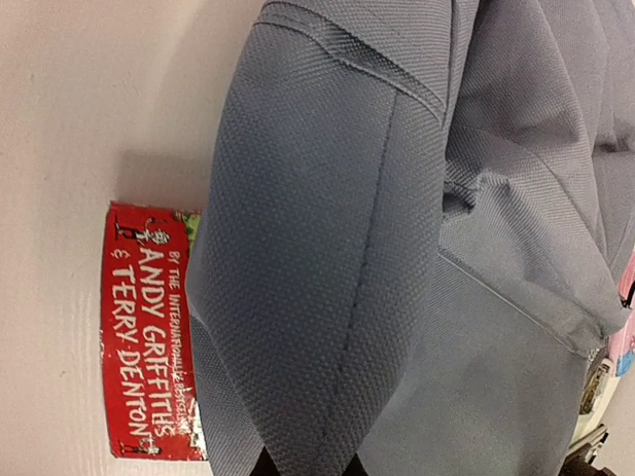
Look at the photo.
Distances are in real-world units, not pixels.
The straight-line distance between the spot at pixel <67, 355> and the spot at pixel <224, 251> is 5 inches.
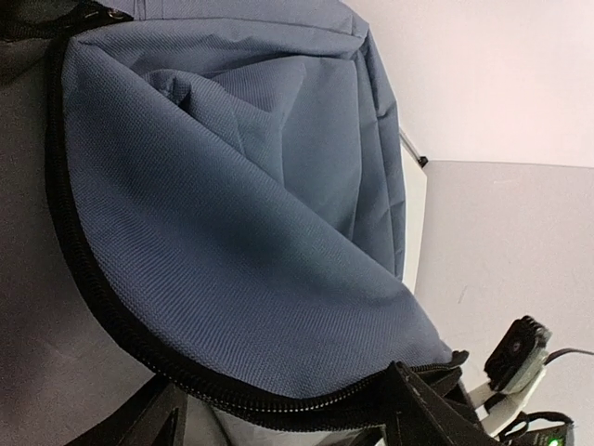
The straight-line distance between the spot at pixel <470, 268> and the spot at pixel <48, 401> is 29 inches.
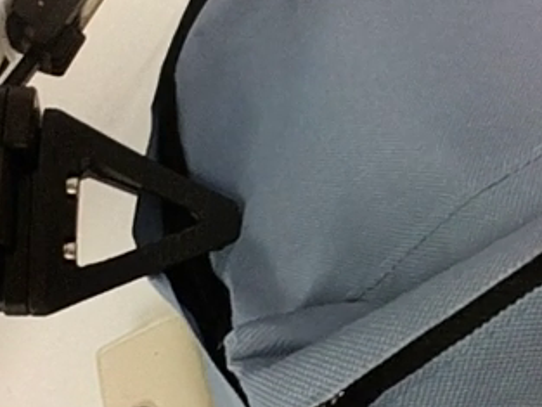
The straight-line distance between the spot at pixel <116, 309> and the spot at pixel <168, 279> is 5 inches.
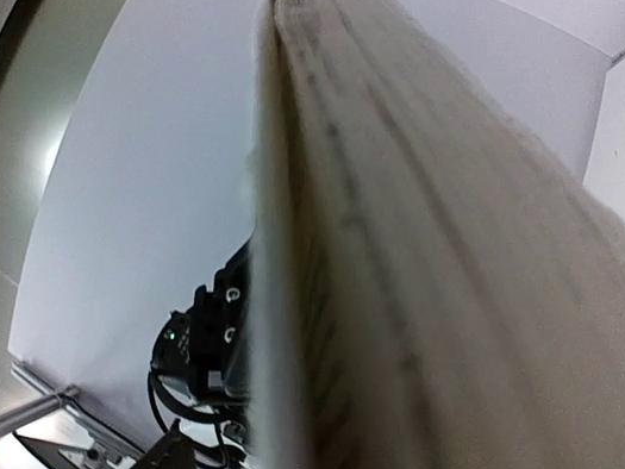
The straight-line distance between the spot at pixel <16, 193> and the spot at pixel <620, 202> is 61 inches.
